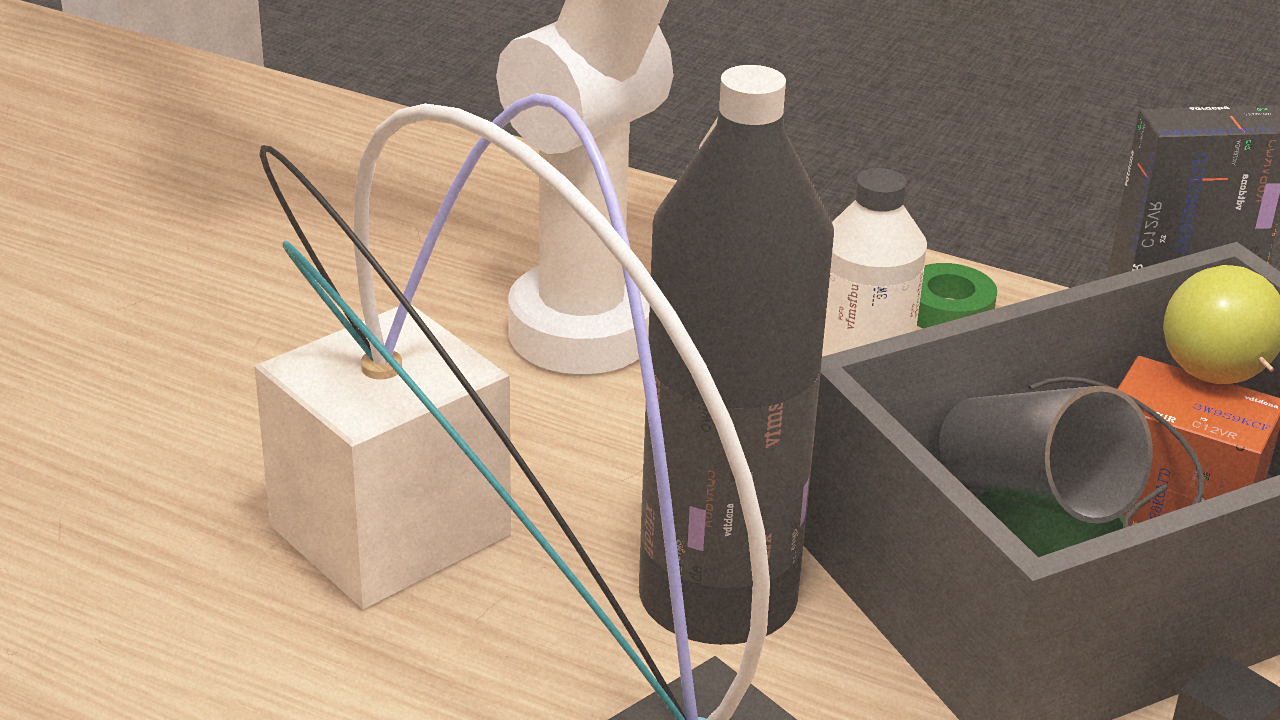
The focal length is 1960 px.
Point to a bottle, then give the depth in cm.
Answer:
[874,266], 118.6 cm

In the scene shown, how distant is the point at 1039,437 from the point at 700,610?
19.8 centimetres

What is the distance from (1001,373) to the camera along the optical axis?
1.118 meters

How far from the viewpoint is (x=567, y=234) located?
121.1 cm

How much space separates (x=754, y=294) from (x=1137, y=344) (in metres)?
0.341

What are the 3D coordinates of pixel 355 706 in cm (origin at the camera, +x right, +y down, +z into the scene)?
(-14.5, 17.7, 100.0)

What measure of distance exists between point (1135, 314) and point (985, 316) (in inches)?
4.22

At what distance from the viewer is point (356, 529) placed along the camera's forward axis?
3.370ft

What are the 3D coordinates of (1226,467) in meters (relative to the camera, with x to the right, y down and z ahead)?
(0.321, 0.059, 1.076)

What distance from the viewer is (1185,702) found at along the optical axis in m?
0.973

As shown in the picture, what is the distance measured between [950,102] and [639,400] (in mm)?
2033

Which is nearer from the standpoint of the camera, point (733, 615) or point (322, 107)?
point (733, 615)

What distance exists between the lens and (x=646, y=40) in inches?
44.63

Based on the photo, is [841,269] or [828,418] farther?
[841,269]

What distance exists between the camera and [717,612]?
103.3cm

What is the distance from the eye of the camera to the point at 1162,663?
1002 mm

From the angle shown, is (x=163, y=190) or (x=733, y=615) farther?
(x=163, y=190)

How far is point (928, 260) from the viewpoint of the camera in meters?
1.379
